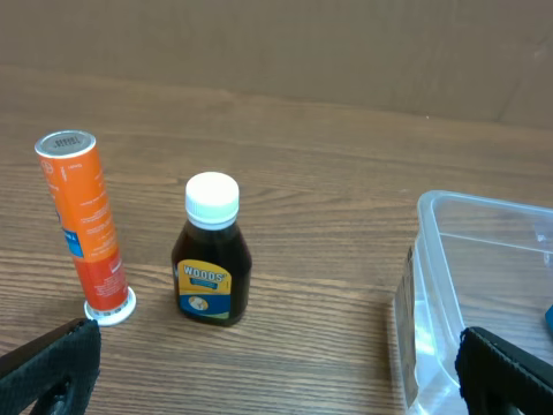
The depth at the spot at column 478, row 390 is 8.5 cm.
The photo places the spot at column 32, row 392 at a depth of 7.1 cm.
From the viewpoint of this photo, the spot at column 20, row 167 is 38.1 cm away.
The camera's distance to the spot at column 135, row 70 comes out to 57.3 cm.
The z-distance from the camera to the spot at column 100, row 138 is 44.1 cm.
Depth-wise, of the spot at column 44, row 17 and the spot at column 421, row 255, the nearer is the spot at column 421, row 255.
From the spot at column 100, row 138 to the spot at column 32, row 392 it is 42.1 cm.
